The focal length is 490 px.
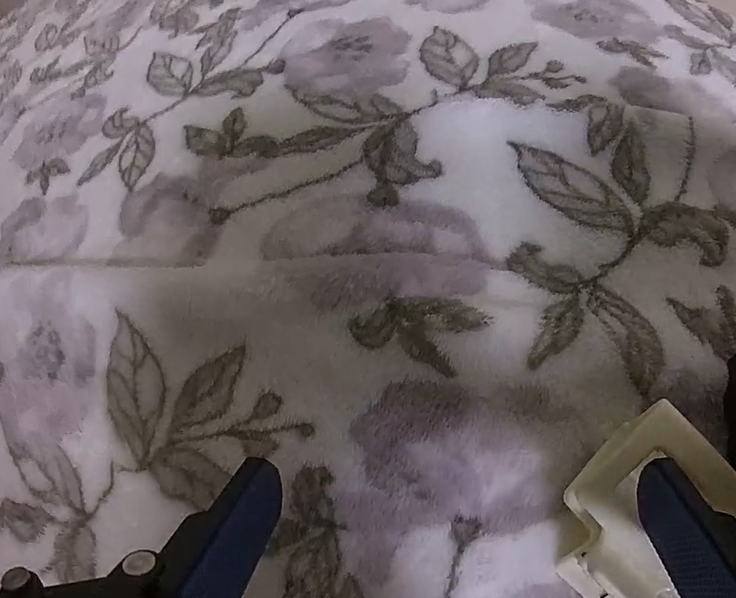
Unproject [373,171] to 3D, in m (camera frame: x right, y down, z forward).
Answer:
(0.001, -0.047, 0.175)

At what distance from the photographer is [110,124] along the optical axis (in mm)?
216

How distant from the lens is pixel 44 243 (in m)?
0.187

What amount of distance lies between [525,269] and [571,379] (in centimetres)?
4.0

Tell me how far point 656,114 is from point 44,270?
10.44 inches

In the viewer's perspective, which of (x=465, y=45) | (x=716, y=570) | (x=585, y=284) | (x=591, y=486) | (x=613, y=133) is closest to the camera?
(x=716, y=570)

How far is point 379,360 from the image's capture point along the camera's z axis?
0.140 m

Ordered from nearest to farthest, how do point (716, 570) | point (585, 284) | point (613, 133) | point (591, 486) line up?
point (716, 570) → point (591, 486) → point (585, 284) → point (613, 133)

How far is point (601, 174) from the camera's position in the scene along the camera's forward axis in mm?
162

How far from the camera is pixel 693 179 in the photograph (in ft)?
0.512

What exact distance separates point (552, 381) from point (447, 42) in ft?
0.556

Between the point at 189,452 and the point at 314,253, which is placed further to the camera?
the point at 314,253

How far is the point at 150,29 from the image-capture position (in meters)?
0.258

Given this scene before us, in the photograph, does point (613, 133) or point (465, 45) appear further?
point (465, 45)

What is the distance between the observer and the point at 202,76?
0.220m

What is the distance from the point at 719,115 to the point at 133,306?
26.5cm

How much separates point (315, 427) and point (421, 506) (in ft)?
0.124

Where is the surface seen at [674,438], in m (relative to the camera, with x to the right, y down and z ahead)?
(0.073, 0.033, 0.096)

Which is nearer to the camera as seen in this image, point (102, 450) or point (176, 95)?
point (102, 450)

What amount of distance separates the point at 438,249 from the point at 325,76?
0.108 m

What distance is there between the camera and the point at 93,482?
0.136 meters

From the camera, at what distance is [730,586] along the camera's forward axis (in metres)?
0.052

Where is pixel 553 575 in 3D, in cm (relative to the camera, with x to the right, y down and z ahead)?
(4.8, 7.6, 10.9)
